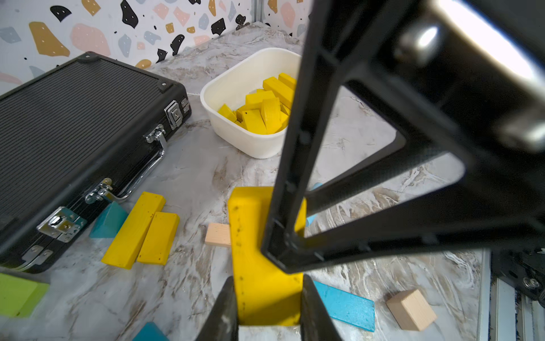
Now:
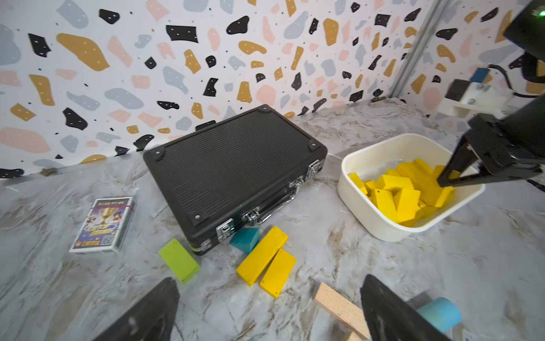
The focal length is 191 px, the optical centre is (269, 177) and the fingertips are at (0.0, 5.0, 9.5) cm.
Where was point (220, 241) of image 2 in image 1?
[67, 241]
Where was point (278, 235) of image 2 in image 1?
[150, 199]
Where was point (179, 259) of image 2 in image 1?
[5, 293]
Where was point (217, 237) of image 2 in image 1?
[52, 238]
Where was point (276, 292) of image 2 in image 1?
[160, 258]
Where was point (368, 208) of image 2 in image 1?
[238, 133]
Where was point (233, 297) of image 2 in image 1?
[109, 291]
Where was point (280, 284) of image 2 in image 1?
[162, 248]
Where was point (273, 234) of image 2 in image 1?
[143, 201]
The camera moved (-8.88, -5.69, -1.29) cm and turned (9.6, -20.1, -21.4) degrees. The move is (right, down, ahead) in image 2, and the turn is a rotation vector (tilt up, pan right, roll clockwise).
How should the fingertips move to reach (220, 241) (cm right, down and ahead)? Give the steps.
In image 1: (67, 241)
Lens distortion: small
With the camera's turn undone = (67, 241) rotated by (-9.6, 20.1, 21.4) degrees = (157, 205)
Disparity in x = 157 - 220 = -63 px
Pixels from centre = 157 - 269 = -112 px
Depth = (focal length × move right - pixels from centre × move ahead) / disparity = (191 × (-8.88) - (-112) × (-1.29)) / (-63) = (-1696.08 - 144.48) / (-63) = -1840.56 / (-63) = 29.2 cm
Right of the camera ≈ -7.5 cm
Down from the camera ≈ 9.2 cm
Offset = (right, down, depth) - fingertips = (-7.5, 9.2, 29.2) - (0.0, 5.0, 9.5) = (-7.5, 4.2, 19.7) cm
Between the fingers? no
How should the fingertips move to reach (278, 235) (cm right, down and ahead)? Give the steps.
In image 1: (150, 199)
Lens distortion: small
With the camera's turn undone = (150, 199) rotated by (-9.6, 20.1, 21.4) degrees = (222, 198)
Disparity in x = 222 - 278 = -56 px
Pixels from centre = 222 - 269 = -47 px
Depth = (focal length × move right - pixels from centre × move ahead) / disparity = (191 × (-8.88) - (-47) × (-1.29)) / (-56) = (-1696.08 - 60.63) / (-56) = -1756.71 / (-56) = 31.4 cm
Right of the camera ≈ 1.6 cm
Down from the camera ≈ 8.9 cm
Offset = (right, down, depth) - fingertips = (1.6, 8.9, 31.4) - (0.0, 5.0, 9.5) = (1.6, 3.9, 21.9) cm
Between the fingers? no
